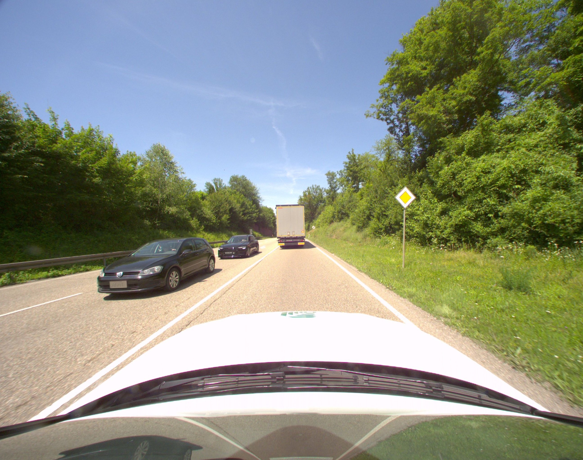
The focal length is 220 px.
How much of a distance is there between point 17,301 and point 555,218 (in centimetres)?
1498

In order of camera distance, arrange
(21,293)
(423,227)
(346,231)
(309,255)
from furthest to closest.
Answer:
(346,231) → (309,255) → (423,227) → (21,293)

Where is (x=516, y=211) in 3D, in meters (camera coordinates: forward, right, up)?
(7.74, 7.83, 0.62)

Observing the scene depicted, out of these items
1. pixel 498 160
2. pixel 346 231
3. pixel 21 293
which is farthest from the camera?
pixel 346 231

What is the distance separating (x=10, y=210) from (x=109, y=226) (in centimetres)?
502

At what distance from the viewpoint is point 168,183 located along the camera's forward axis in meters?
24.7

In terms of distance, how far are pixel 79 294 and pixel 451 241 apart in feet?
43.9

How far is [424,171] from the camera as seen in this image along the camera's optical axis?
13685 mm

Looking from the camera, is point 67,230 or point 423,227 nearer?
point 423,227

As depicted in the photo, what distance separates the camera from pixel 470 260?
7.54m

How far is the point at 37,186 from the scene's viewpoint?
12131 mm

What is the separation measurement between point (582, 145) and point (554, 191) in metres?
1.64

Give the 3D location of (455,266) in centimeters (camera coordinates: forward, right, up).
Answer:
(714, 523, -123)

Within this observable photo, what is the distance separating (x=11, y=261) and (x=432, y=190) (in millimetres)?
21045

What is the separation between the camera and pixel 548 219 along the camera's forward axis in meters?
6.61

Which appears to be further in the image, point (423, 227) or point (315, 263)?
point (423, 227)

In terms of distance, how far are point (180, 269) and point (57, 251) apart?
11210mm

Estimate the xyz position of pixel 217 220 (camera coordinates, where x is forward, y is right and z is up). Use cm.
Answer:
(3944, -1416, 157)

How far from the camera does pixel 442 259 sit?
8.71 m

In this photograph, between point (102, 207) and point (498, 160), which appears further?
point (102, 207)

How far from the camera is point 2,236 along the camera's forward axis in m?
10.8

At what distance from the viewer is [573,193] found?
6.17m

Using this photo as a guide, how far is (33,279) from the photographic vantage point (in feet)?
29.5
